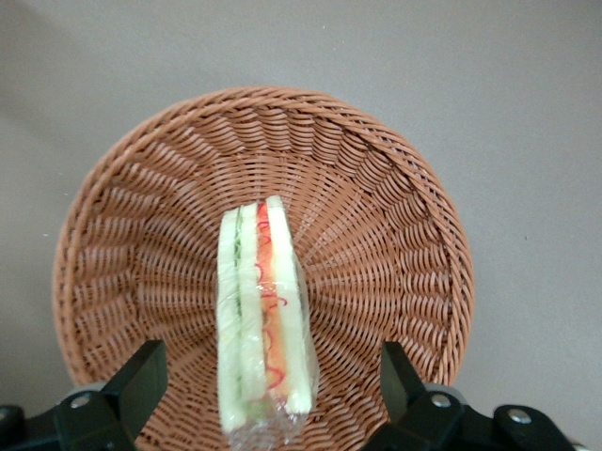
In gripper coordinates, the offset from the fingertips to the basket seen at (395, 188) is 7.9 cm right, 6.5 cm up and 11.3 cm forward.
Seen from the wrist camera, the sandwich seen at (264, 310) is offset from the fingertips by 1.0 cm left.
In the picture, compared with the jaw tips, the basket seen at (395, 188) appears higher.
